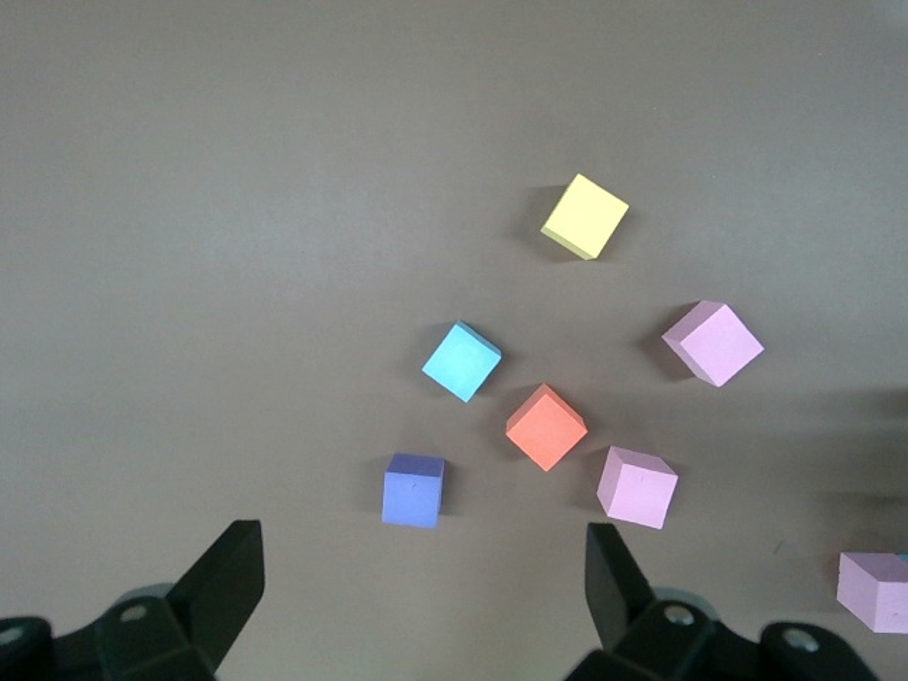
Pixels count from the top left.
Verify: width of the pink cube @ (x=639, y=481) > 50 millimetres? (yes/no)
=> Yes.
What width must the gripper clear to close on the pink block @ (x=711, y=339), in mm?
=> ~66 millimetres.
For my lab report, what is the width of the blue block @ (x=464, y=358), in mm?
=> ~59 millimetres.
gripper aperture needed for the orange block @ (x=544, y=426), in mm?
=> ~65 millimetres.
